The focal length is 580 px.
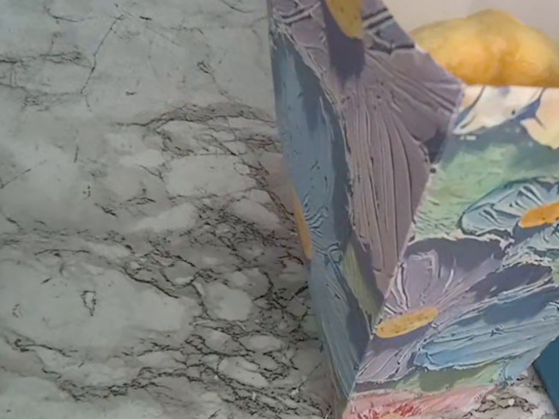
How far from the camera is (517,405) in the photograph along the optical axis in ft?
1.14

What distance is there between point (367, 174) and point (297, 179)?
0.09 metres

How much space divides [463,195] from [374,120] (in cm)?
3.4

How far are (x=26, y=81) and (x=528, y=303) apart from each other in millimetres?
386

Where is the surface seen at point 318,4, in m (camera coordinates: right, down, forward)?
(0.013, -0.054, 0.173)

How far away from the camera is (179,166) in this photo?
0.44 meters

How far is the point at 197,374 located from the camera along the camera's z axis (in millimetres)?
358

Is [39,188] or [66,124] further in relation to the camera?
[66,124]

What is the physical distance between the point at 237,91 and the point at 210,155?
0.204 feet

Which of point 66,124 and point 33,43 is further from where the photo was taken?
point 33,43

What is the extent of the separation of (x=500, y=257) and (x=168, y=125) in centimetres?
31.6

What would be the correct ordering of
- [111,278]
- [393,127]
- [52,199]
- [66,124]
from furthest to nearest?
[66,124] > [52,199] > [111,278] > [393,127]

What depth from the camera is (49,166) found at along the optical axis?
16.97 inches

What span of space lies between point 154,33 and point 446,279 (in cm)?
37.5

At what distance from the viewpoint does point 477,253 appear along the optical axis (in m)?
0.18

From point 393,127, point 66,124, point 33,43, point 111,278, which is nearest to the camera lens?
point 393,127

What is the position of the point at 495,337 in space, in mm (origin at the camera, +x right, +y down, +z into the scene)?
(101, 56, 250)

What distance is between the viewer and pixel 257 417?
345mm

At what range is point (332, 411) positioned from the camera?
0.35 meters

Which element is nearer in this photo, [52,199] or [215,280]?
[215,280]

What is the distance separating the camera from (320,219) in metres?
0.24

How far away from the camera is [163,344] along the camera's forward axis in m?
0.37

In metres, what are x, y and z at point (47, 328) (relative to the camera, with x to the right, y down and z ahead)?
(-0.131, 0.068, 0.372)
